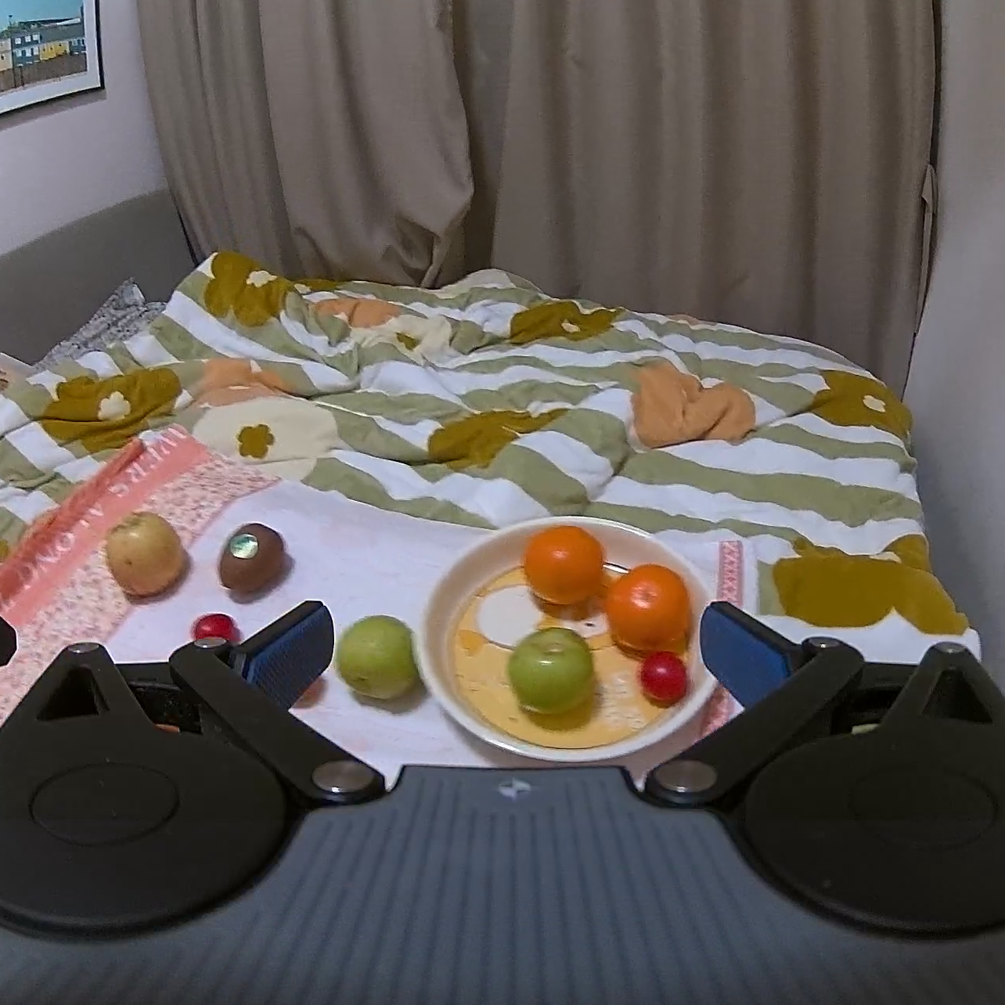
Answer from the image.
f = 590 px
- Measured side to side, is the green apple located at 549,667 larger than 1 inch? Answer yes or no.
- Yes.
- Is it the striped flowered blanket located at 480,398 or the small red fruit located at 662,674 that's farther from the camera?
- The striped flowered blanket.
